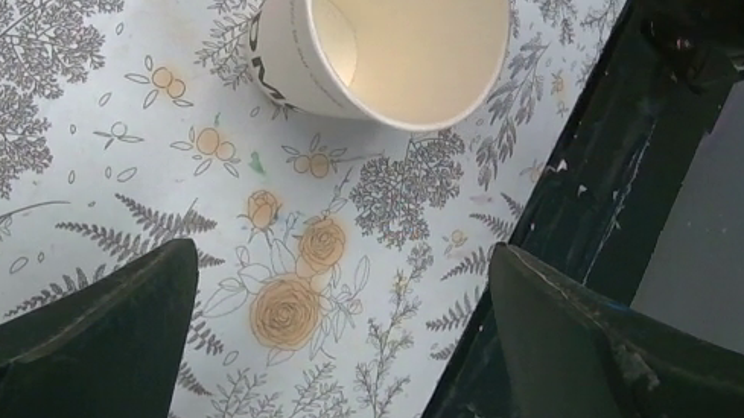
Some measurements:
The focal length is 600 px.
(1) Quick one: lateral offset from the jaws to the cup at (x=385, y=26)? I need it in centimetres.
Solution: Looks like 1.8 centimetres right.
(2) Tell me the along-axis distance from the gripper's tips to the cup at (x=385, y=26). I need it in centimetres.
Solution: 16.1 centimetres forward.
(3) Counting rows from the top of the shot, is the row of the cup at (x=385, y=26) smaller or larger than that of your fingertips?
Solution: The row number is smaller for the cup at (x=385, y=26).
